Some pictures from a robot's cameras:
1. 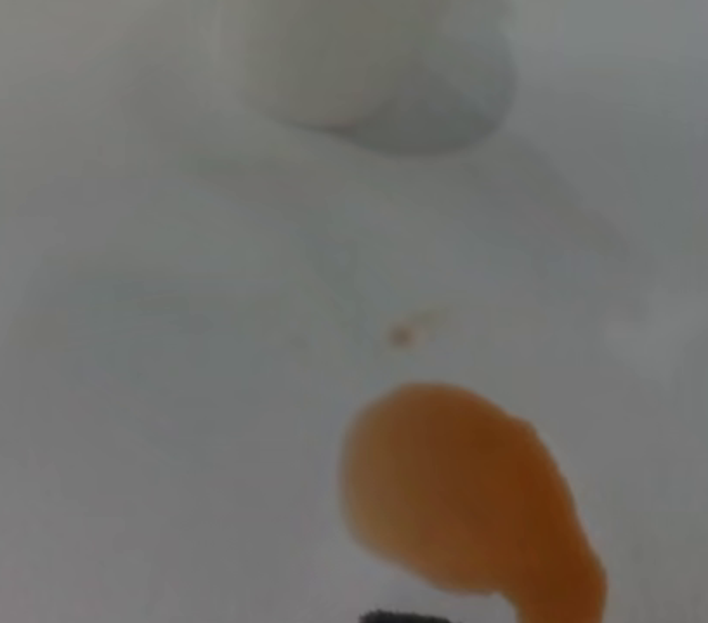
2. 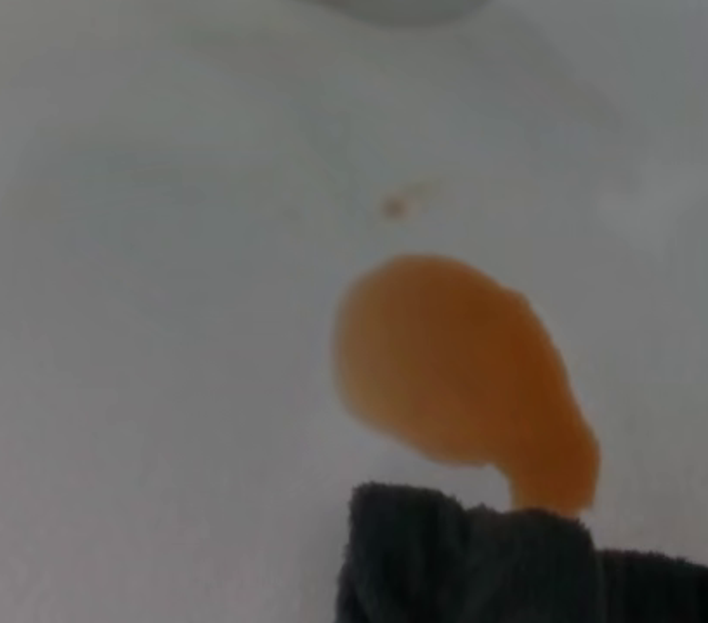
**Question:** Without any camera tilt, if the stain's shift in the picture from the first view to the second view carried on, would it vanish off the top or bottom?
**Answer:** top

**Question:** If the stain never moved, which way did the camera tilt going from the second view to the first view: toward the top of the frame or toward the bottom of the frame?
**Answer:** toward the top of the frame

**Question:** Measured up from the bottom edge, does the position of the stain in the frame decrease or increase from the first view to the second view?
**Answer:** increase

